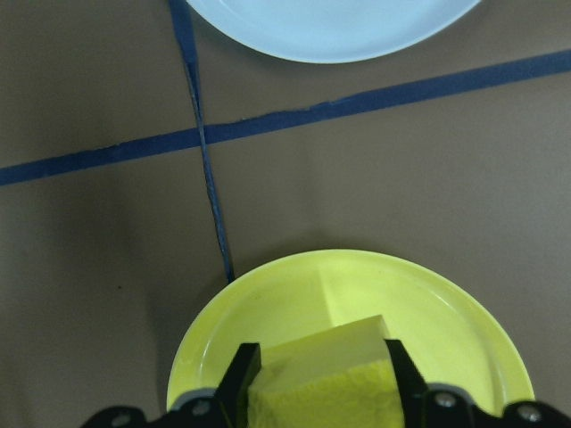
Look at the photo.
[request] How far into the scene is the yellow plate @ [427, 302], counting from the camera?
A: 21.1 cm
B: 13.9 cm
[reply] A
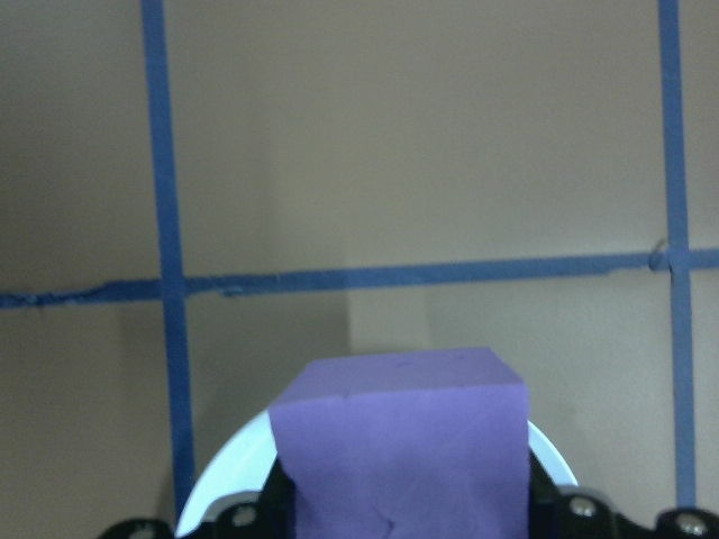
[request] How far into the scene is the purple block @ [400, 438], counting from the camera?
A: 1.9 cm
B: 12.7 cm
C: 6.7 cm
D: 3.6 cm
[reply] B
